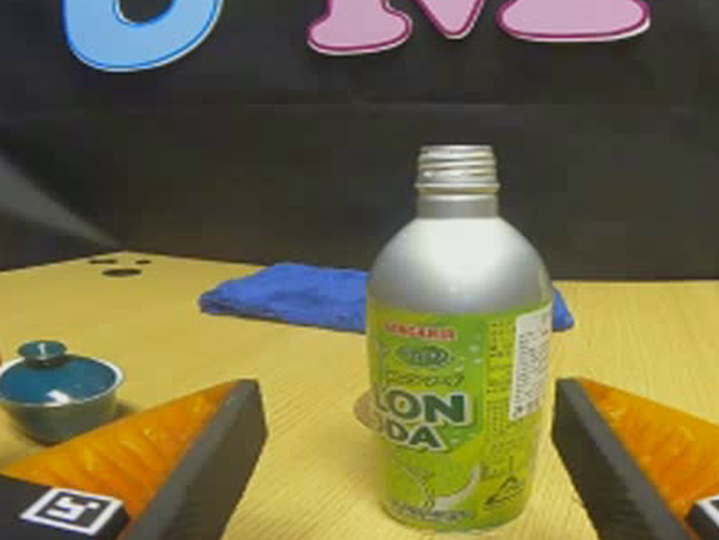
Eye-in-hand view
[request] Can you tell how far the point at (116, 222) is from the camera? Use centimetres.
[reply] 80.1
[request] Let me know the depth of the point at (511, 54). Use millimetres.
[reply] 535
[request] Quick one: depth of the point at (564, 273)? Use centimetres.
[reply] 63.2
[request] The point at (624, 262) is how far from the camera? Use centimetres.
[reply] 60.2
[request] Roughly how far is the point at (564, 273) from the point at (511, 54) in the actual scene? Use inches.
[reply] 11.2
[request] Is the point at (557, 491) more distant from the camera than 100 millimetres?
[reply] Yes.
